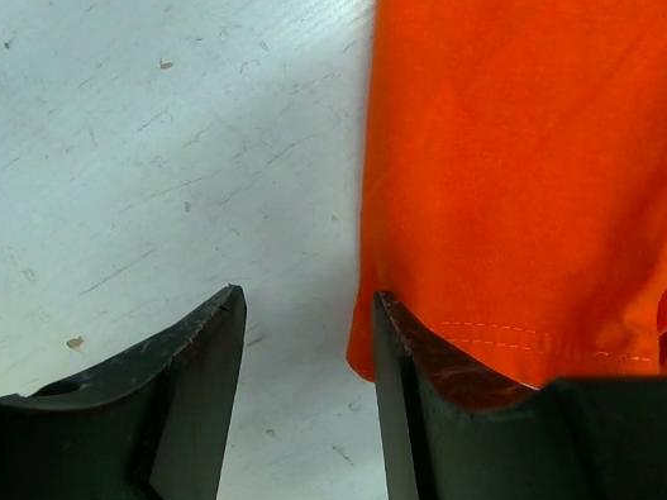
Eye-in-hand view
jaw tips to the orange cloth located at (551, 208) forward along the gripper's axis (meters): 0.02
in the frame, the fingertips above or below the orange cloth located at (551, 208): below
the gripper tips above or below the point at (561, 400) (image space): above
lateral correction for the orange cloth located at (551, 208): right
